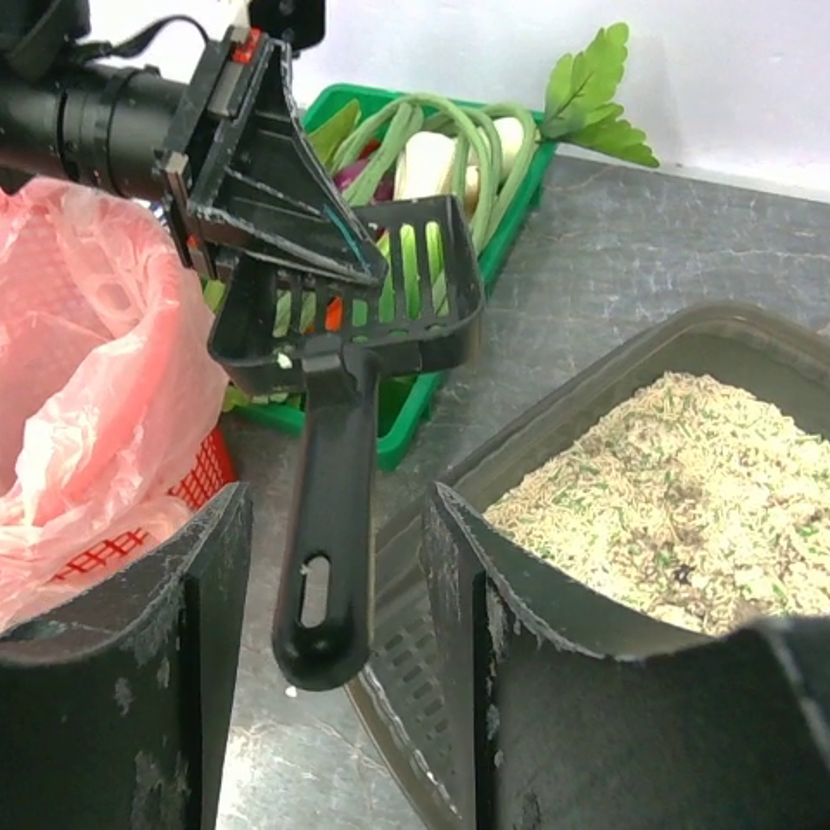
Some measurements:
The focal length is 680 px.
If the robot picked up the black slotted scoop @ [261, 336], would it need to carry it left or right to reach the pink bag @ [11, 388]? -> left
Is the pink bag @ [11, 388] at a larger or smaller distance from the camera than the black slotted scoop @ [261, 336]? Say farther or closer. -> farther
